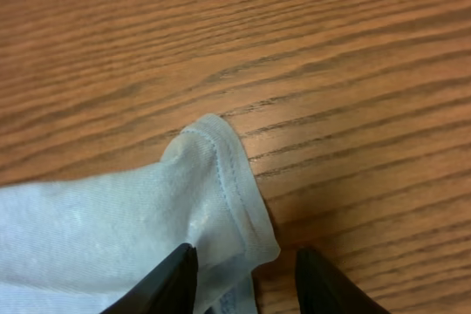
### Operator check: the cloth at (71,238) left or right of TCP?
Left

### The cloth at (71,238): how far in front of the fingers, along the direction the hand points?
2.6 cm

